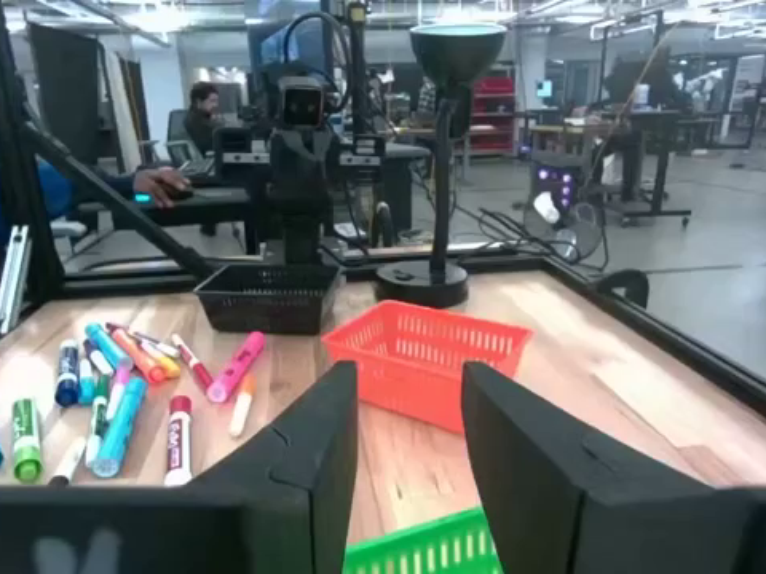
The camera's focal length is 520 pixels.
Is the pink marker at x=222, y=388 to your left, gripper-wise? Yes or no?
yes
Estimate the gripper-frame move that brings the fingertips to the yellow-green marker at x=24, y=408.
0.287 m left, 0.184 m down, 0.263 m forward
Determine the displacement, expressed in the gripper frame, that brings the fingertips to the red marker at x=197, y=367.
0.171 m left, 0.193 m down, 0.349 m forward
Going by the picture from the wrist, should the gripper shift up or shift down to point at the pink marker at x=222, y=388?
down
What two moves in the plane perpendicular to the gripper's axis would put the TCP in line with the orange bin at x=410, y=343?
0.039 m right, 0.179 m down
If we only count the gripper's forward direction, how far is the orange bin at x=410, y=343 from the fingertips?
approx. 0.373 m
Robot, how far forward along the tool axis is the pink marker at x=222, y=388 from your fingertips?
approx. 0.301 m
